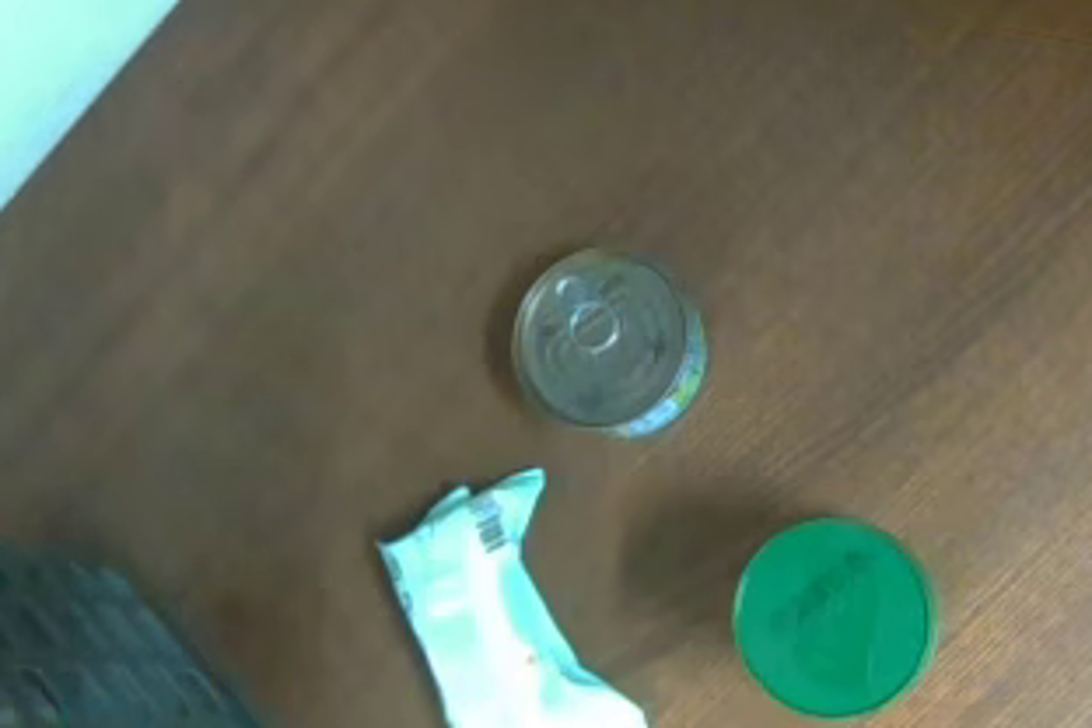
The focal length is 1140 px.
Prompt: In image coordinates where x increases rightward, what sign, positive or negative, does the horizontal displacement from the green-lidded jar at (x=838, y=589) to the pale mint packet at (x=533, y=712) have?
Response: negative

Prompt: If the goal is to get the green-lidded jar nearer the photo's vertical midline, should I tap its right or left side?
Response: right

